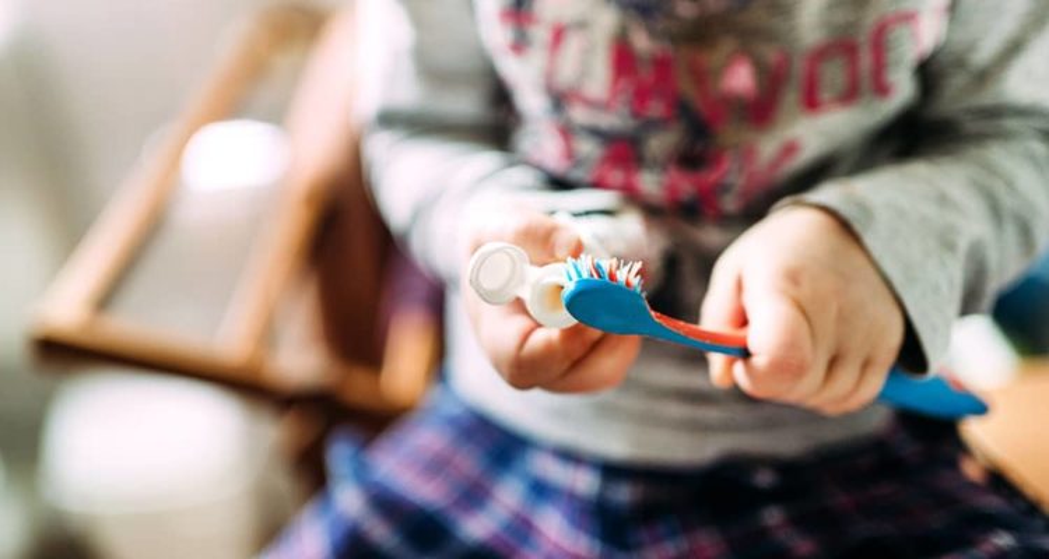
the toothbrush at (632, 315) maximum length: 6 inches
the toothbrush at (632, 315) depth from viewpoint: 19 inches
